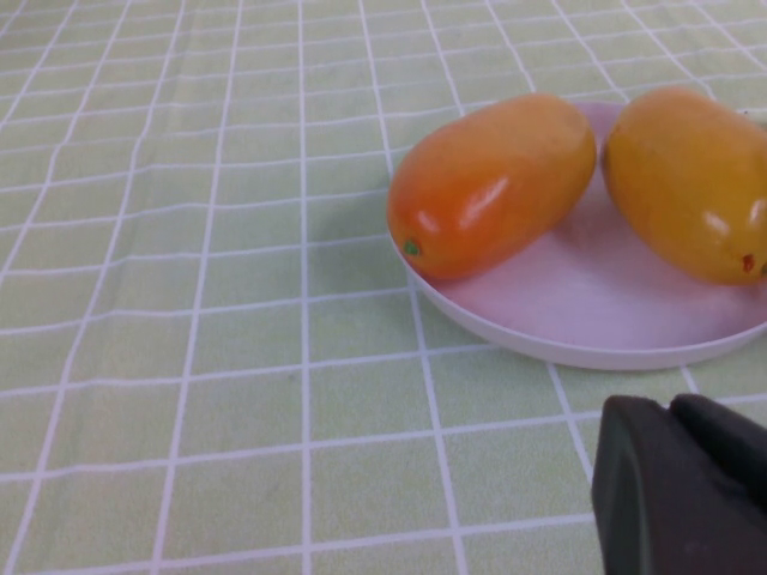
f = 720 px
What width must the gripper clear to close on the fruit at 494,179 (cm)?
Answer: Something like 6.2 cm.
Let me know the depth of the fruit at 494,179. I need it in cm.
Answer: The camera is 28.7 cm from the fruit at 494,179.
